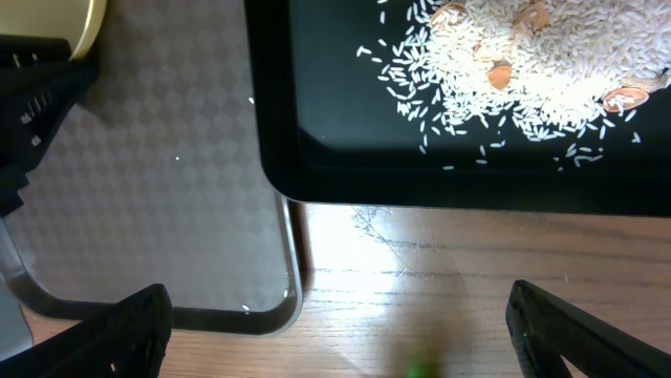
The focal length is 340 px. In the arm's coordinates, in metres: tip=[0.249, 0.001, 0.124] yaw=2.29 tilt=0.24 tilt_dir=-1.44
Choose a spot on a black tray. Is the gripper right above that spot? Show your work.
Black tray: at (341, 156)
Where the gripper would land: (372, 190)
Gap right in the picture ≈ -0.023 m
Gap up in the picture ≈ 0.015 m
Picture right, in the arm's axes = (cos(yaw), sin(yaw)) = (cos(2.29), sin(2.29)) = (-0.659, 0.752)
Picture up, in the arm's axes = (-sin(yaw), cos(yaw)) = (-0.752, -0.659)
Move = gap right × picture right + gap up × picture up = -0.023 × (-0.659, 0.752) + 0.015 × (-0.752, -0.659) = (0.004, -0.027) m
Target = tip + move = (0.249, 0.001) + (0.004, -0.027) = (0.253, -0.026) m
Length of the move = √(0.004² + (-0.027)²) = 0.027 m
Lined up (within 0.02 m)? 0.027 ≥ 0.02, so no
